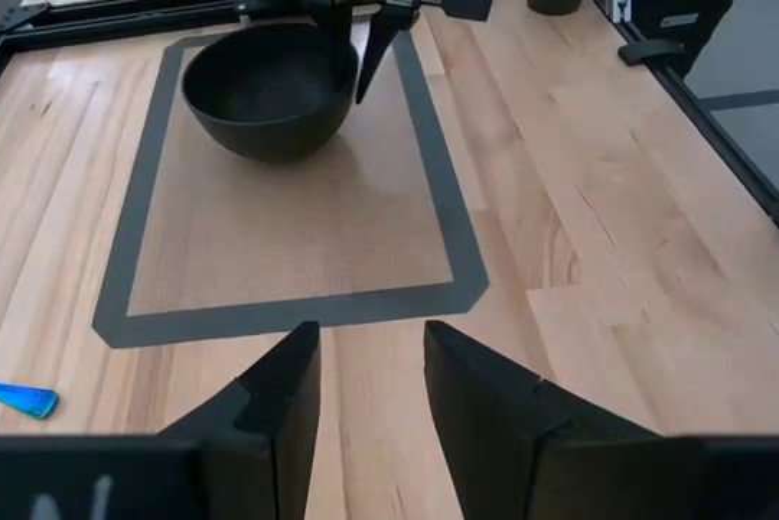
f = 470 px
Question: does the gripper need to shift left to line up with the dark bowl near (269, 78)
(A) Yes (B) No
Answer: (A)

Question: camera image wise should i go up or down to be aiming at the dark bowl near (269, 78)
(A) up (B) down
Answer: (A)

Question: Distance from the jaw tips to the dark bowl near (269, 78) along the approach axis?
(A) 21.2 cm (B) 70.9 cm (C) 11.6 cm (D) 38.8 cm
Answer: (D)

